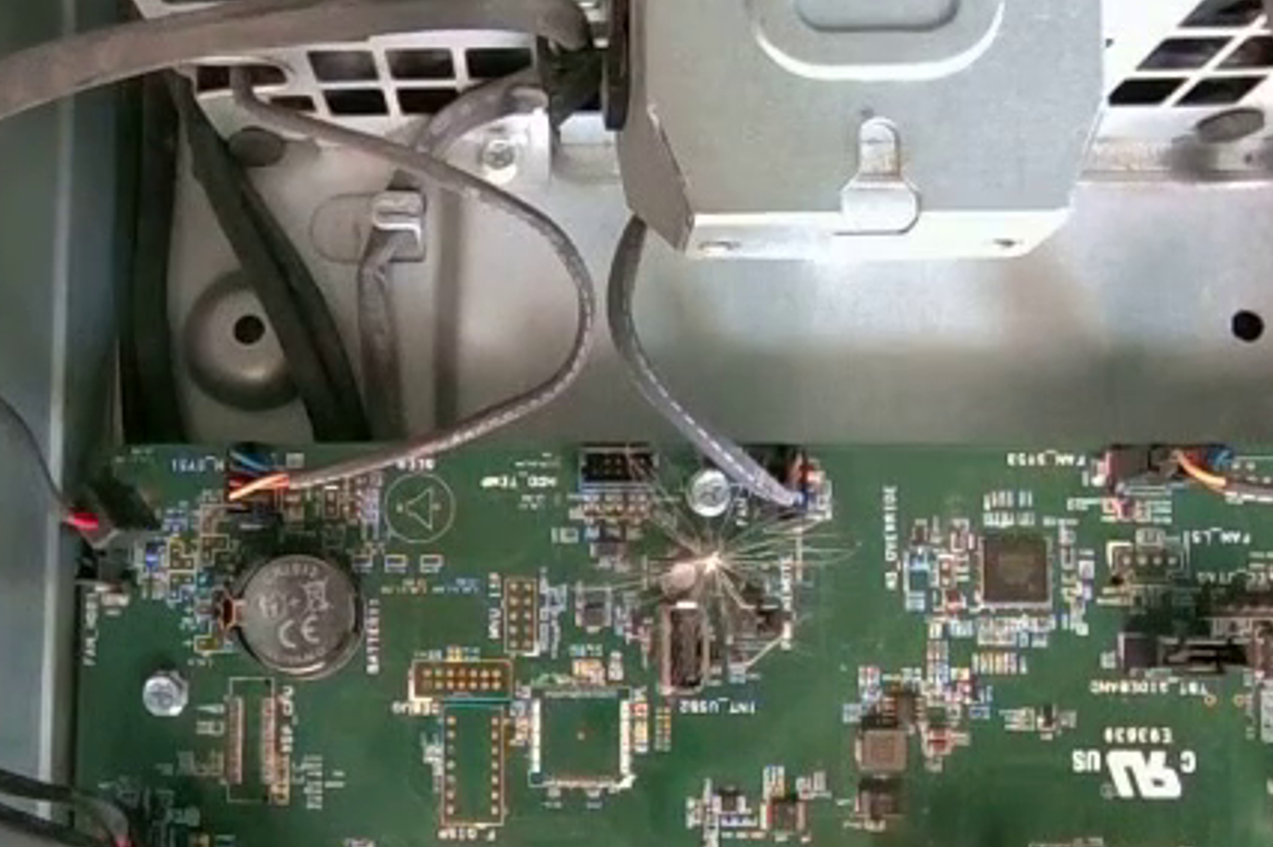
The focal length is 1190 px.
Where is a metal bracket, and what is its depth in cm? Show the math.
Pixel: (869, 40)
Endpoints: (630, 59), (1101, 59)
Apparent size = 1101 - 630 = 471 px
Real size: about 4.9 cm
Depth = focal length * real size / apparent size = 1190 * 4.9 / 471 = 12.4 cm
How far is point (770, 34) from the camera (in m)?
0.123
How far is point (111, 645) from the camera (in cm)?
20.4
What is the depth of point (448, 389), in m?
0.221
